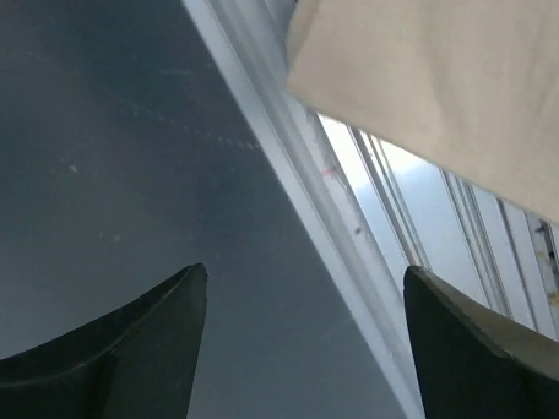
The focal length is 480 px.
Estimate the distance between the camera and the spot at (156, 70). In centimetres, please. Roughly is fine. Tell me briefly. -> Somewhere near 19cm.
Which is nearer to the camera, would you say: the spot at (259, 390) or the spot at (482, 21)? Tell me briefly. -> Going with the spot at (482, 21).
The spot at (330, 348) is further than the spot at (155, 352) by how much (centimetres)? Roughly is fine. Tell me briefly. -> 16cm, approximately.
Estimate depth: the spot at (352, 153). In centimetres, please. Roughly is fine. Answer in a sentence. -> It's roughly 20cm from the lens.
